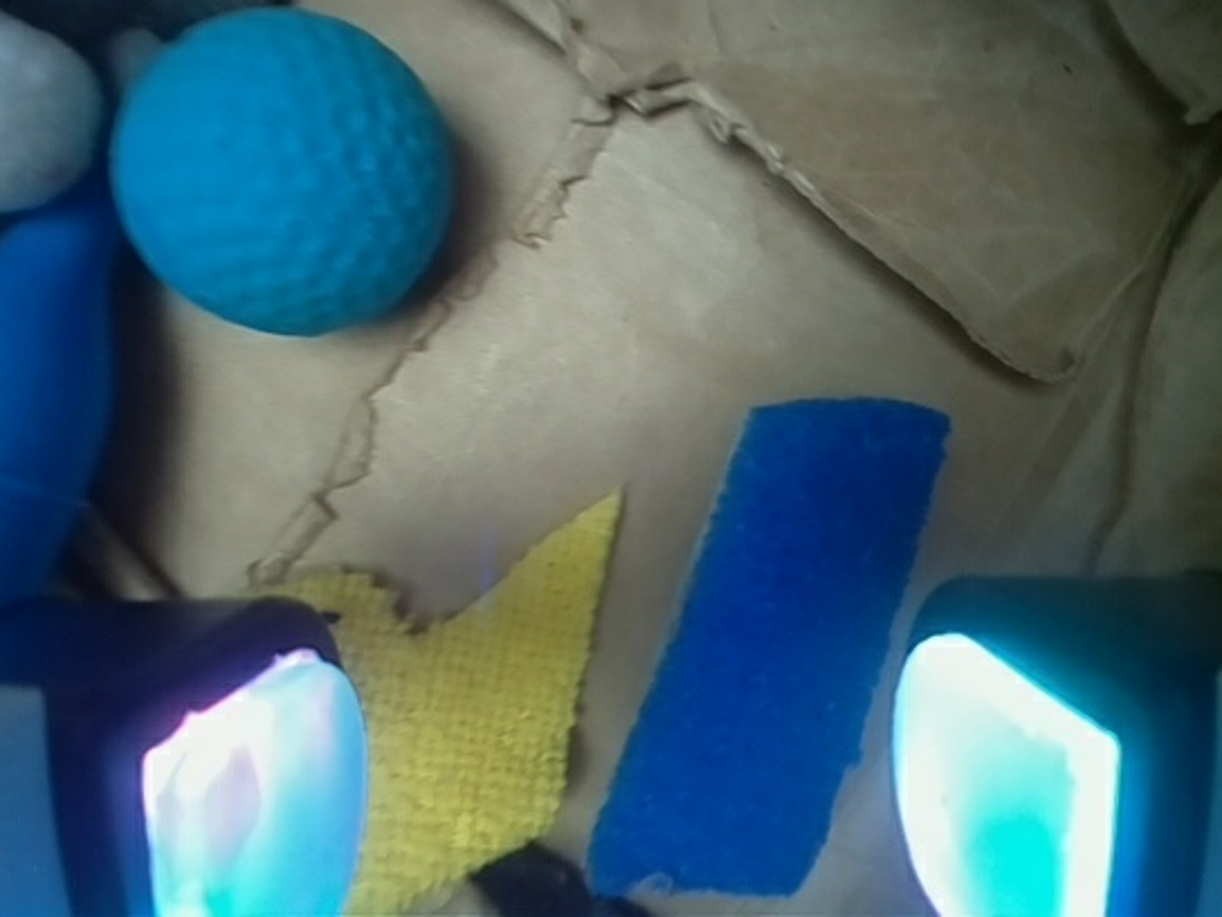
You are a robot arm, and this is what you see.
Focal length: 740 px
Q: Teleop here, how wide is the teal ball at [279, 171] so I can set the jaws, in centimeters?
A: Approximately 4.1 centimeters.
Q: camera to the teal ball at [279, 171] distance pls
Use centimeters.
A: It's roughly 7.9 centimeters from the lens.
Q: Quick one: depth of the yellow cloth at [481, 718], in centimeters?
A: Estimated at 10.5 centimeters.
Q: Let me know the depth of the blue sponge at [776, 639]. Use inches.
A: I'd estimate 3.6 inches.
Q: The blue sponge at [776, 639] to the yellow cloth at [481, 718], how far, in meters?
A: About 0.044 meters, straight-line.
